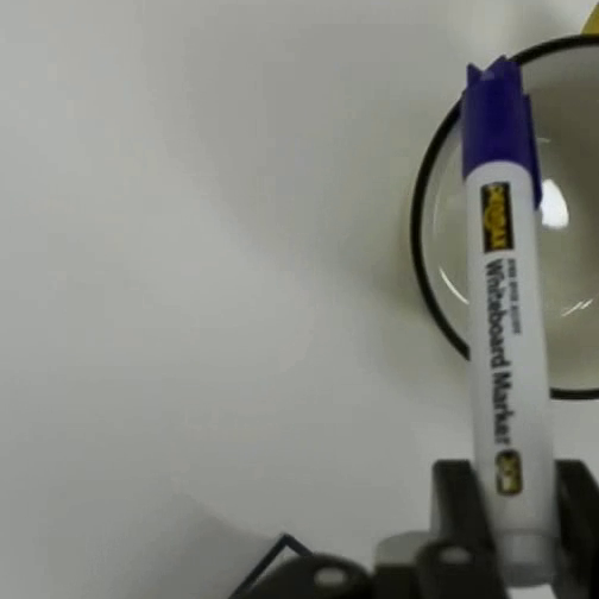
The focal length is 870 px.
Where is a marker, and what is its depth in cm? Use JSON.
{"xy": [508, 388], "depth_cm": 16.7}
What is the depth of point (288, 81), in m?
0.305
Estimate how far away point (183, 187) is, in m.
0.313
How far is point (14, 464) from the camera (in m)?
0.336
